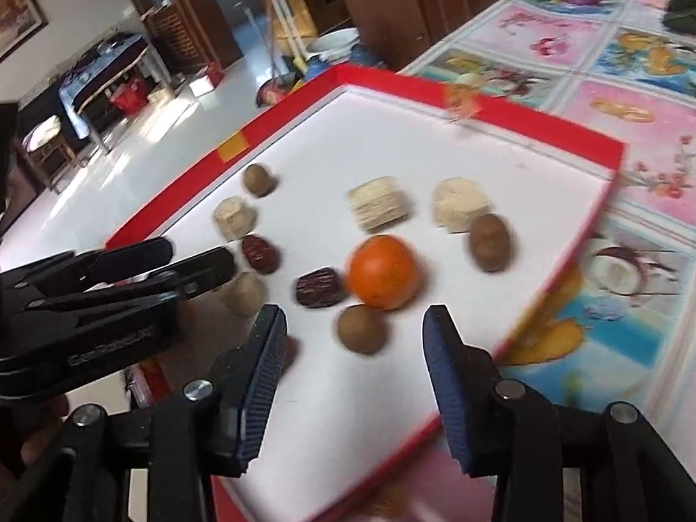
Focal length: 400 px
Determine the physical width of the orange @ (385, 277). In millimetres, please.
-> 31mm.
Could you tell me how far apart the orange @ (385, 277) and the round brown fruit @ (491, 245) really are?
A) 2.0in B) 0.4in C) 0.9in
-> A
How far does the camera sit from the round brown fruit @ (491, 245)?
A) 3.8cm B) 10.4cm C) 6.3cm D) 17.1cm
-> D
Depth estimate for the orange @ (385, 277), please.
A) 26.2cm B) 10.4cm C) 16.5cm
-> C
